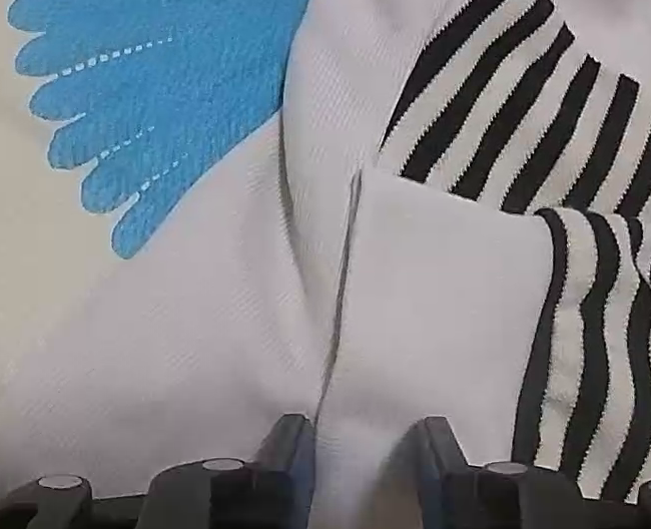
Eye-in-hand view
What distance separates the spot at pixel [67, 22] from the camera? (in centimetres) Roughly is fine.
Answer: Depth: 20 cm.
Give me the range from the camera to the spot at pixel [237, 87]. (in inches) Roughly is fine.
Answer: Maybe 8 in.
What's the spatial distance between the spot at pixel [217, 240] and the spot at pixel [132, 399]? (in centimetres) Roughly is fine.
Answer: Straight line: 4 cm.
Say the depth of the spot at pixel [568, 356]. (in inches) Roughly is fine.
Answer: 7 in.
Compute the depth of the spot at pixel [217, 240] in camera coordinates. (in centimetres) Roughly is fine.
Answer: About 18 cm from the camera.
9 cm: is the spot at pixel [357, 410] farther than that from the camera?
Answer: Yes
